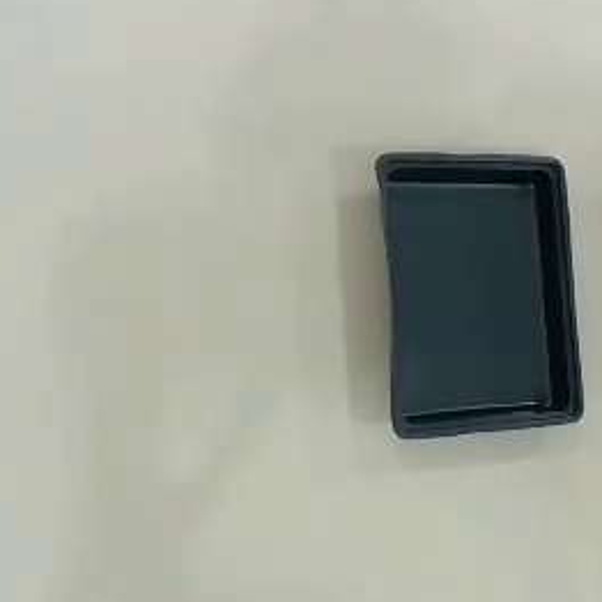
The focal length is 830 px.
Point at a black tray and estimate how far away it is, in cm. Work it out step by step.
Location: (483, 338)
Edge pixels: (391, 296), (570, 286)
Apparent span = √((570 - 391)² + (296 - 286)²) = 179 px
Physical span ≈ 12.7 cm
Distance = focal length · physical span / apparent span = 830 · 12.7 / 179 = 58.9 cm
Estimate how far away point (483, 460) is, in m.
0.590
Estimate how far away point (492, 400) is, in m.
0.590
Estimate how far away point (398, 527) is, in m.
0.572
